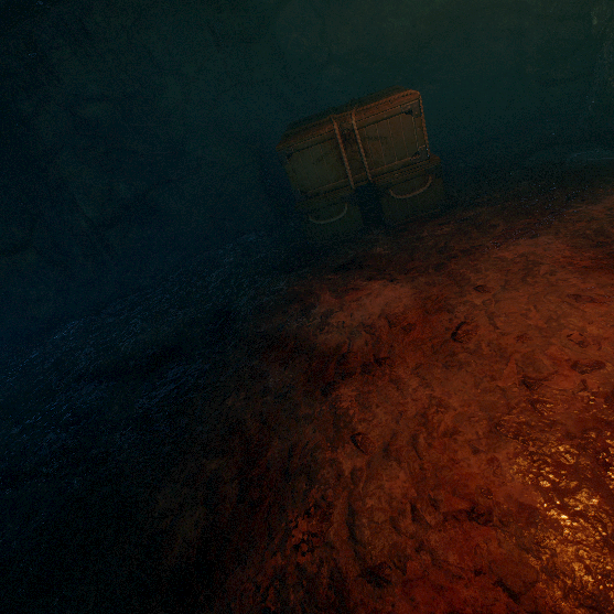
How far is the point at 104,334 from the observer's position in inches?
244

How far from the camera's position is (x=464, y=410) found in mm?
2634

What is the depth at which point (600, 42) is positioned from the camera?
5.66 meters

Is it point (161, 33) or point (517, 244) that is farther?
point (161, 33)

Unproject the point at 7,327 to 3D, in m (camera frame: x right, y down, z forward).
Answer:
(-6.01, 0.42, 7.32)

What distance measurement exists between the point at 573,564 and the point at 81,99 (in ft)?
31.1

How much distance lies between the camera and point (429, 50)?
23.4 feet

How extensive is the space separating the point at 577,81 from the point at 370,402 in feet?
24.5

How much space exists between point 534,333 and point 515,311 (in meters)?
0.33

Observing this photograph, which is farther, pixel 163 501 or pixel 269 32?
pixel 269 32

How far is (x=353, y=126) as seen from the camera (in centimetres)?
478

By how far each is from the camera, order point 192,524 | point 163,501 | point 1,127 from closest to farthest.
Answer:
1. point 192,524
2. point 163,501
3. point 1,127

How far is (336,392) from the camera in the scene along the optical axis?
319 centimetres

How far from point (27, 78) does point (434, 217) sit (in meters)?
7.39

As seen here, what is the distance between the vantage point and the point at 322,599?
192 centimetres

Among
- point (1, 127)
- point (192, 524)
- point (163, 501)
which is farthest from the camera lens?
point (1, 127)

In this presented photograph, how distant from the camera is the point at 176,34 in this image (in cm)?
726

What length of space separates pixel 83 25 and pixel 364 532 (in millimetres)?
8475

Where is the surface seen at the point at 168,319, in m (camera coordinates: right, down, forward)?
(-2.21, 0.20, 5.73)

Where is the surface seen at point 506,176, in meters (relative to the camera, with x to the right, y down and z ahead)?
(3.25, -2.11, 5.62)

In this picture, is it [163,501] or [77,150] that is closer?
[163,501]

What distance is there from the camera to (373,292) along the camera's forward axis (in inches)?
164

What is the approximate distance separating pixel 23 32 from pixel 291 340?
6.64 meters
